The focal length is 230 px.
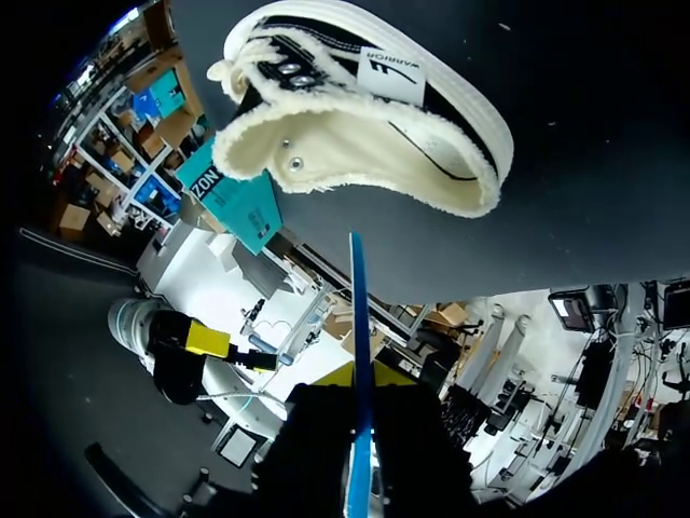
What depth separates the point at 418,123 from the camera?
8.6 centimetres

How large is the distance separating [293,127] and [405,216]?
7.06 inches

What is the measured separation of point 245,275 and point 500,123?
10.696 feet

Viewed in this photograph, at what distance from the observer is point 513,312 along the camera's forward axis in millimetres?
1551

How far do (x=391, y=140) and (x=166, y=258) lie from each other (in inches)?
155.58

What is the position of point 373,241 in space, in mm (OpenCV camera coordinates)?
(24, -61, 400)

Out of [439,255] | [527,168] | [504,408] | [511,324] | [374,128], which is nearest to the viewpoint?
[527,168]

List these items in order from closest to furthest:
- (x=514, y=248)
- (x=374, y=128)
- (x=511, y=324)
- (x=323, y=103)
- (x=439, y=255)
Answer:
(x=323, y=103), (x=374, y=128), (x=514, y=248), (x=439, y=255), (x=511, y=324)

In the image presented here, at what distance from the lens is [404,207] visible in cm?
26.0

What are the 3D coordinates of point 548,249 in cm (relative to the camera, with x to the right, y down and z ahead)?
(17.1, -2.4, 15.2)

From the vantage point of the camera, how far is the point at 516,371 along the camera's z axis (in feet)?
7.256

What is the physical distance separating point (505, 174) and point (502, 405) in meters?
3.242

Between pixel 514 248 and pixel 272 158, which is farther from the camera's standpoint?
pixel 514 248

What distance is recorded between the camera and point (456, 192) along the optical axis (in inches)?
5.68

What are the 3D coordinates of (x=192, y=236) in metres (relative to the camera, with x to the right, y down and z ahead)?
(-2.681, -0.622, 2.861)

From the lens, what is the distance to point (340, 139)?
0.476ft

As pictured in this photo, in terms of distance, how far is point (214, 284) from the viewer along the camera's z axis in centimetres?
289.4

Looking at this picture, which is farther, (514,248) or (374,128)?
(514,248)

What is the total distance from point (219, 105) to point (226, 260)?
3118mm

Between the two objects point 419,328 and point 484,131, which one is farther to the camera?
point 419,328

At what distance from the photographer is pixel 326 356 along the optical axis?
3003 mm

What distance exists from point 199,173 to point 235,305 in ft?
9.849

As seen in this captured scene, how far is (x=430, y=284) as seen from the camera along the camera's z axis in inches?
15.63
